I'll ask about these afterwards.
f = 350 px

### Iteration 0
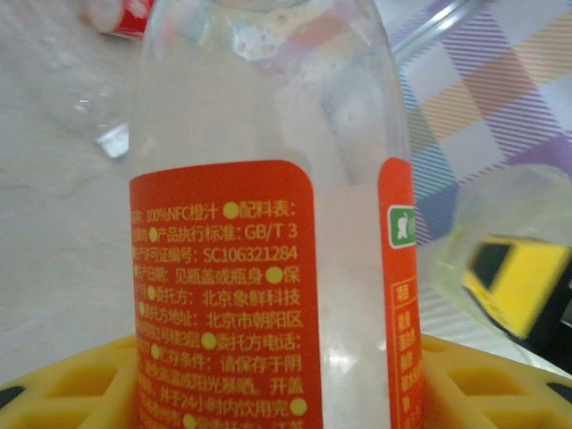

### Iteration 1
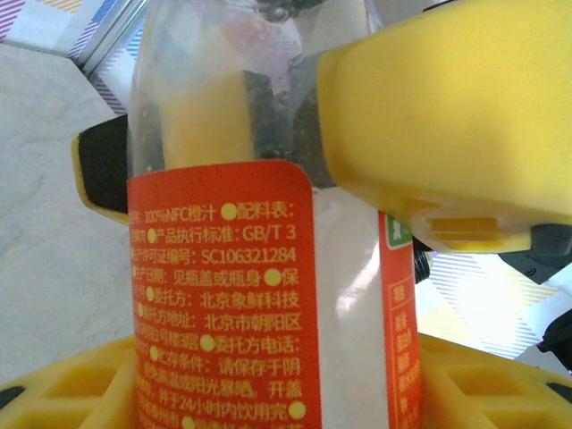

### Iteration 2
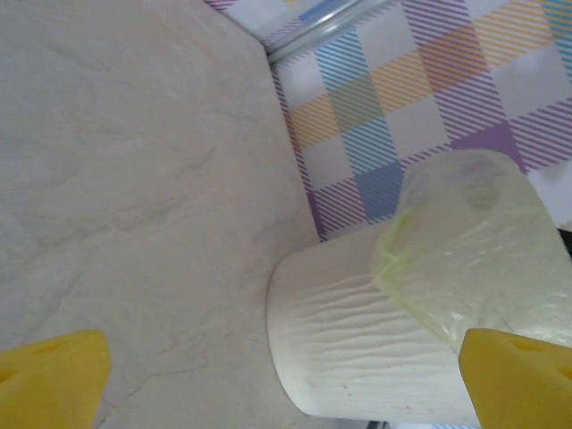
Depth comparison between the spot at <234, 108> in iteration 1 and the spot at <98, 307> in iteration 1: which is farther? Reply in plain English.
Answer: The spot at <98, 307> in iteration 1 is further.
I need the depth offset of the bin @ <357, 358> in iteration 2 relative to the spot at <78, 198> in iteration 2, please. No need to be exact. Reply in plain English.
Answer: Something like 4 in.
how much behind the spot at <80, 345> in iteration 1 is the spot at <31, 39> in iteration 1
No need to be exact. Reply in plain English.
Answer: 9 in more distance.
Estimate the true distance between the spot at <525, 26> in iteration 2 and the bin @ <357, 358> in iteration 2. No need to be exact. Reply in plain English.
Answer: Estimated: 22 in.
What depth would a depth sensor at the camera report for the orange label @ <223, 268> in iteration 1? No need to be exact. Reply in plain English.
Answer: Approximately 2 in.
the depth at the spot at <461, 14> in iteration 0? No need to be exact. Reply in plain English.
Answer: The camera is 25 in from the spot at <461, 14> in iteration 0.
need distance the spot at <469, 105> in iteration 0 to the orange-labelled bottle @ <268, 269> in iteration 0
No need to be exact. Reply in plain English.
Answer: Just about 29 in.
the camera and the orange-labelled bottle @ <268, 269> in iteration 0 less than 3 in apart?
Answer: Yes.
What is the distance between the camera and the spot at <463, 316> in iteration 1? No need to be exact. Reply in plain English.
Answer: Maybe 26 in.
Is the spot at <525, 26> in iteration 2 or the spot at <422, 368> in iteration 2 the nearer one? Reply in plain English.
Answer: The spot at <422, 368> in iteration 2 is closer to the camera.
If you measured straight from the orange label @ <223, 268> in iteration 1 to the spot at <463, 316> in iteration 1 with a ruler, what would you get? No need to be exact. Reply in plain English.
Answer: roughly 28 in
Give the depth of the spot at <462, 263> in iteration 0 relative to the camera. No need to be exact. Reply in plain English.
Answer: 15 in from the camera.
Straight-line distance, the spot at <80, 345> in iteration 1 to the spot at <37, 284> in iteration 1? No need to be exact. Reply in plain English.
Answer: I'd say 3 in.
